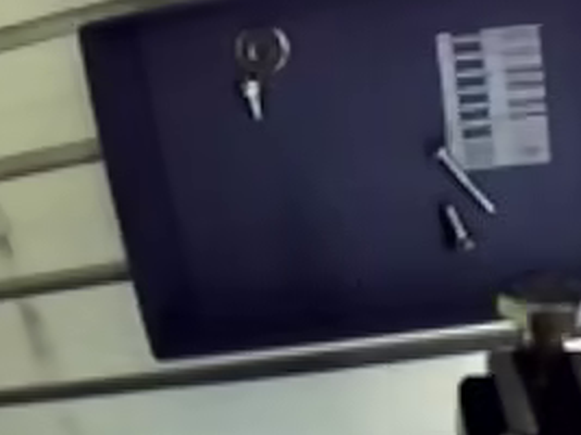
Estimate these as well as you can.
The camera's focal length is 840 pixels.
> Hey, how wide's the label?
Approximately 0.035 m.
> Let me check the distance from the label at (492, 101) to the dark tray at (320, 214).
About 0.074 m, straight-line.
